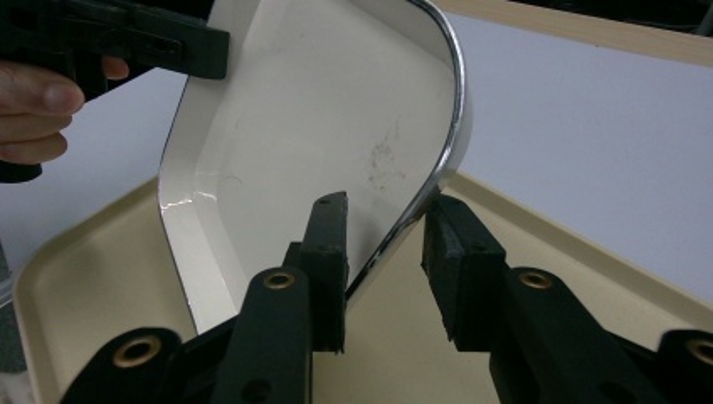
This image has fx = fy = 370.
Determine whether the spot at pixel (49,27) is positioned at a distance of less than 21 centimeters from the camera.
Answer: yes
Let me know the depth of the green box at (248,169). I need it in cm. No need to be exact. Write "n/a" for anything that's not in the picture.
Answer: n/a
